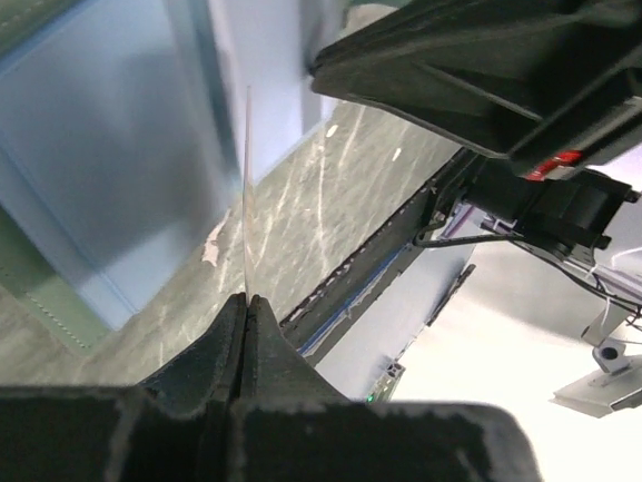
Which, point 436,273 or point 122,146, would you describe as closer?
point 122,146

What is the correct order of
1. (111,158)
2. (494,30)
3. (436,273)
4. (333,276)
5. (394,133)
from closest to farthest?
(111,158) < (494,30) < (394,133) < (333,276) < (436,273)

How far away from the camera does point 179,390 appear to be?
0.247ft

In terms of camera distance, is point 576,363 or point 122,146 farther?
point 576,363

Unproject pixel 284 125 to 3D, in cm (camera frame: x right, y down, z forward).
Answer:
(-1.4, -4.4, 18.5)

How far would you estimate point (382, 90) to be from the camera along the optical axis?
178 millimetres

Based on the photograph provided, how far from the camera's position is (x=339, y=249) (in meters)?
0.346

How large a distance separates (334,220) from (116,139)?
0.652 ft

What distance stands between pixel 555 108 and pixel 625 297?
0.740m

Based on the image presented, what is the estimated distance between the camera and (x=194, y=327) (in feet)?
0.759

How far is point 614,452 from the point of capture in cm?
98.3

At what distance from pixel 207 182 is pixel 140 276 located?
0.039 meters

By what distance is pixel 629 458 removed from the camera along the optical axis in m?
0.970

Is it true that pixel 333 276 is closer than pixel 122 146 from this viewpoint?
No

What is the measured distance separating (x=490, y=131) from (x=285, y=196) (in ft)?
0.320

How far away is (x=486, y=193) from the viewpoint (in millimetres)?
521

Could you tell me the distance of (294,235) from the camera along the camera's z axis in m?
0.273

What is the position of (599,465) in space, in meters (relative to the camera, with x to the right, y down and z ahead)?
(0.540, 0.440, 0.984)

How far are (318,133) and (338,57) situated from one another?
7.0 cm

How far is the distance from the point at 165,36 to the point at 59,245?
2.39 inches

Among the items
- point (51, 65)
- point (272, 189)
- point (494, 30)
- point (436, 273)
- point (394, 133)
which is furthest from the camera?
point (436, 273)

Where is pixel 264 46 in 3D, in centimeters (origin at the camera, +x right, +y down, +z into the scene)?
(-1.8, -6.2, 15.2)

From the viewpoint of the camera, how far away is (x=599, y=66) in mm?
153
